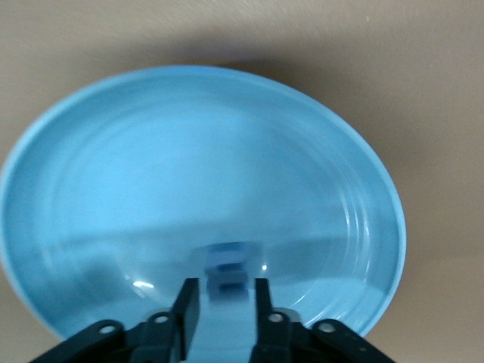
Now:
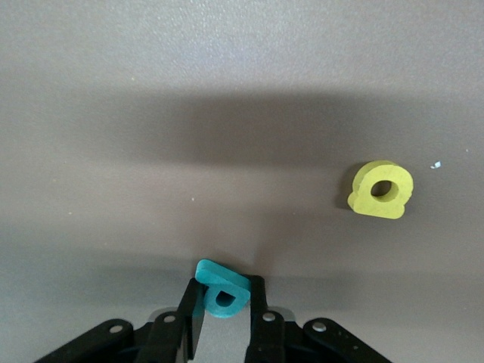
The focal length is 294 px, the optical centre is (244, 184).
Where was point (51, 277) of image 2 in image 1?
[465, 345]
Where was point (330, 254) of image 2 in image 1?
out of view
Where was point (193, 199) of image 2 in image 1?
out of view
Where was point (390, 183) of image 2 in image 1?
out of view
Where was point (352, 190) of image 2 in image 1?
out of view
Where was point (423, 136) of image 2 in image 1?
out of view
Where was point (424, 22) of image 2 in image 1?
out of view
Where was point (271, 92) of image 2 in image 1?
out of view
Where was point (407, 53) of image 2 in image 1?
out of view
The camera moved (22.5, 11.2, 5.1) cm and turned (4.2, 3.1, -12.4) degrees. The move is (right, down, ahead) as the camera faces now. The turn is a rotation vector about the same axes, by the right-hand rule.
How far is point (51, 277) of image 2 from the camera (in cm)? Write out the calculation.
Match in image 1: (465, 345)
Lens distortion: small
Corrected for the turn = (465, 345) rotated by (-4.2, -3.1, 12.4) degrees = (409, 411)
Disparity in x = 409 - 51 = 358 px
Pixels from centre = 409 - 244 = 165 px
Depth = (focal length · move right - pixels from centre · move ahead) / disparity = (294 · 22.5 - 165 · 5.1) / 358 = (6615 - 841.5) / 358 = 5773.5 / 358 = 16.1 cm
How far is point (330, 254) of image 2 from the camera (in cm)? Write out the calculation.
Match in image 1: out of view, so can't triangulate
Depth ≈ 15.0 cm
